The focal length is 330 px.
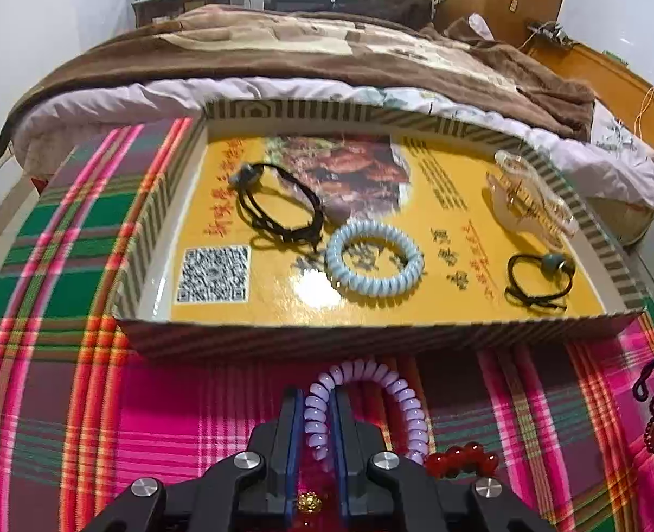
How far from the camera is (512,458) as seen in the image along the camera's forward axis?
123mm

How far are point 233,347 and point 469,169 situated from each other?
0.267m

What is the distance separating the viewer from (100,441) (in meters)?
0.107

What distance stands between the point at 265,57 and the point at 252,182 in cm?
60.4

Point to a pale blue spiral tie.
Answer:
(374, 267)

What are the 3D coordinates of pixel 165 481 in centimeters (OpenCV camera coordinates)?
(-6.6, 8.5, 10.2)

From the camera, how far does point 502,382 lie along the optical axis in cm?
15.1

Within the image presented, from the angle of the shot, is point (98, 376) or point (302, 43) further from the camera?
point (302, 43)

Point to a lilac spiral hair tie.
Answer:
(401, 401)

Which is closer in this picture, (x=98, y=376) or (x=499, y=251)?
(x=98, y=376)

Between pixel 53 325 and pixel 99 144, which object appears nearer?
pixel 53 325

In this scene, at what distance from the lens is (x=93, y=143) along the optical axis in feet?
0.913

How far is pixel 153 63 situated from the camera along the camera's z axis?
551mm

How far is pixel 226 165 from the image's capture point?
24.6cm

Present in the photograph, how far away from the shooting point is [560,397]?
0.147m

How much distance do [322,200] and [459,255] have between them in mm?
93

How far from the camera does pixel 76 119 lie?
459 mm

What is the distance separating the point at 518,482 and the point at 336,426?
107mm

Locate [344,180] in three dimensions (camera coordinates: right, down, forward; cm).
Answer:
(1.3, -6.3, 24.1)

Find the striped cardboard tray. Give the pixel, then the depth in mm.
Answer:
(377, 338), 133 mm
